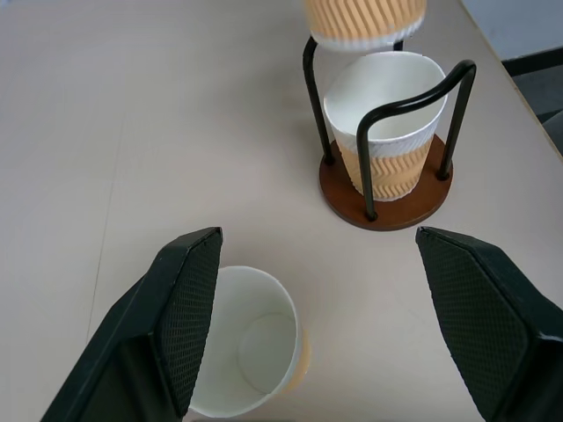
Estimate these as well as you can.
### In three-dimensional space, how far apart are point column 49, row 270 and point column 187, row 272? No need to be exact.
13 in.

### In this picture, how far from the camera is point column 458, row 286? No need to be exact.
3 in.

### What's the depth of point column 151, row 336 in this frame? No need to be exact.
2 in.

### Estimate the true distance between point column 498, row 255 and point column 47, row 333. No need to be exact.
14 in.

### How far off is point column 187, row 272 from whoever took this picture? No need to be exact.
3 in.

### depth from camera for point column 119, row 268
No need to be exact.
12 in.

